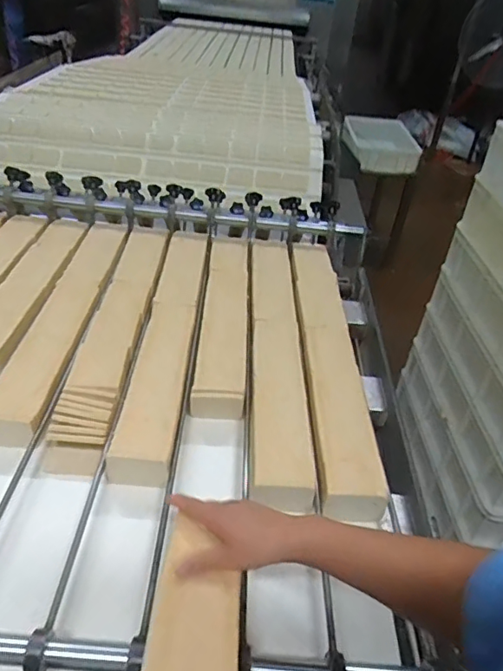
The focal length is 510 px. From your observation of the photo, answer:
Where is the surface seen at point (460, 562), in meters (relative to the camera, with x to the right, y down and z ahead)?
(0.170, 0.185, 0.416)

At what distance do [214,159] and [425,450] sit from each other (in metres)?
1.087

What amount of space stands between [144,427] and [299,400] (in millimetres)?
221

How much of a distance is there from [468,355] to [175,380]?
889 mm

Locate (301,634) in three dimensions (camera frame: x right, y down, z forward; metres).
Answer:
(0.052, 0.312, 0.536)

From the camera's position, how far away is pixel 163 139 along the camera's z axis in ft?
5.248

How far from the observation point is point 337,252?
1422mm

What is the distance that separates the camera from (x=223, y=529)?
0.512m

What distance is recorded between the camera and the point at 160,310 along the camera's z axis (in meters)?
0.888

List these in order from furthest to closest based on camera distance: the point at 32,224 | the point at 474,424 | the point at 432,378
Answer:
the point at 432,378 → the point at 474,424 → the point at 32,224

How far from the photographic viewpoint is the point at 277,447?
672 millimetres

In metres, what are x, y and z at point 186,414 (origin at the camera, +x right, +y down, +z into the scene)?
(-0.096, 0.118, 0.760)

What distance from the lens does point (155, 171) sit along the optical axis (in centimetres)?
157.7

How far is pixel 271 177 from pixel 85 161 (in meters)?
0.571

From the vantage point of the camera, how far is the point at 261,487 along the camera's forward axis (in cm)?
62.1

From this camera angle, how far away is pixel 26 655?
0.466 m

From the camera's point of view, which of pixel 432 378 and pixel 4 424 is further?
pixel 432 378

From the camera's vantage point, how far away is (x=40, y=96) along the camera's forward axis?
172.2 cm

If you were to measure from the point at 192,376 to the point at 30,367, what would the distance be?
235mm

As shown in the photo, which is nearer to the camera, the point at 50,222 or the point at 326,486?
the point at 326,486

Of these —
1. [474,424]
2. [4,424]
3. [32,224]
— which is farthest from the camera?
[474,424]

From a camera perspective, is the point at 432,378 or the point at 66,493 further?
the point at 432,378

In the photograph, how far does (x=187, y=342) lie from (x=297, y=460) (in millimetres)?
271
